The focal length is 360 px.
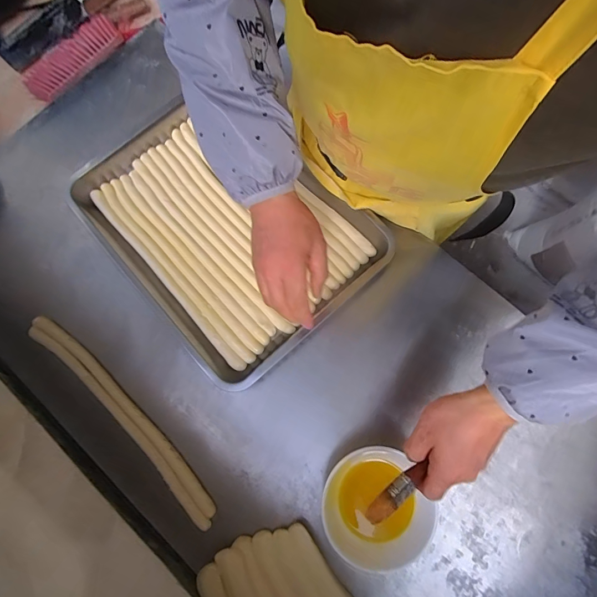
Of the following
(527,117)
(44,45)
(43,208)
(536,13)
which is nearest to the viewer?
(536,13)

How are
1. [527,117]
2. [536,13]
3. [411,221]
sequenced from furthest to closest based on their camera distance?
[411,221], [527,117], [536,13]

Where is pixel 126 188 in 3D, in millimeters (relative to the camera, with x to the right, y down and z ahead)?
(-288, -183, 607)

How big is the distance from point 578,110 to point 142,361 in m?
0.57

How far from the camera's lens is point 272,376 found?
21.73 inches

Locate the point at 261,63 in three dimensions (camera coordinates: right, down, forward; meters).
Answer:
(-0.036, -0.234, 0.361)

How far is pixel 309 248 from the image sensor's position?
0.39 metres

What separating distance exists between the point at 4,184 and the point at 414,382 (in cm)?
82.1

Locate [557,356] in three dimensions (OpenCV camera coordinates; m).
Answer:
(0.233, 0.052, 0.312)

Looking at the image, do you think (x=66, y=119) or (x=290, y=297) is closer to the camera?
(x=290, y=297)

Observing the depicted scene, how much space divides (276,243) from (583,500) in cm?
55.8

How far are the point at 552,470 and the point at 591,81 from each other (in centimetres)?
52.4

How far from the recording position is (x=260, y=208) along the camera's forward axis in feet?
1.30

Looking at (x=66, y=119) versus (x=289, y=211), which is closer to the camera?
(x=289, y=211)

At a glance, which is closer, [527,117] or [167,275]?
[527,117]

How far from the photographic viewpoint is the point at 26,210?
642 millimetres

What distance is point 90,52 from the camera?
0.71 metres

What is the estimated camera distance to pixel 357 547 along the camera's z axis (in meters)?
0.44

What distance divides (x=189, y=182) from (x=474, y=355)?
54.6 centimetres

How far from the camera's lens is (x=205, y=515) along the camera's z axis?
0.50 metres

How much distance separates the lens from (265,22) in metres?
0.36

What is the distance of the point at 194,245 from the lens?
1.956ft

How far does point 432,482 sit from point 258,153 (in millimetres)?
388
